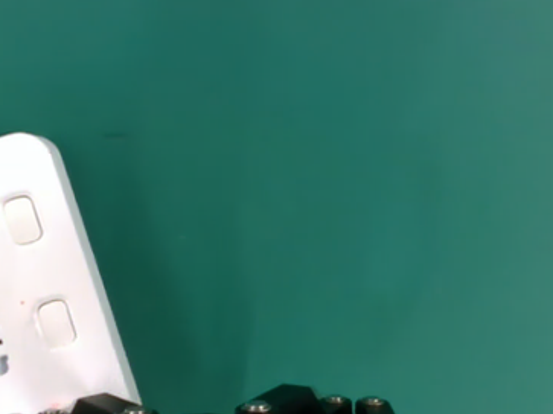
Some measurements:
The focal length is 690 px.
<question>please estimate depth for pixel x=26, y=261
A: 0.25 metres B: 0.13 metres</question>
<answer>A: 0.25 metres</answer>
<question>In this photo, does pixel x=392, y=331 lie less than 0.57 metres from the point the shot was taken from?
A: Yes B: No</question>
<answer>A: Yes</answer>
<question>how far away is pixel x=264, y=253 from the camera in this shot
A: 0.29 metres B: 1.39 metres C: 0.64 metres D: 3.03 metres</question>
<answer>A: 0.29 metres</answer>
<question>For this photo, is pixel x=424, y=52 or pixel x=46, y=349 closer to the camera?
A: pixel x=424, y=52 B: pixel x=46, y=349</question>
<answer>B: pixel x=46, y=349</answer>
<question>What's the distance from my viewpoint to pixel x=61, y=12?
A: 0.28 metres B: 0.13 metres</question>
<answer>A: 0.28 metres</answer>
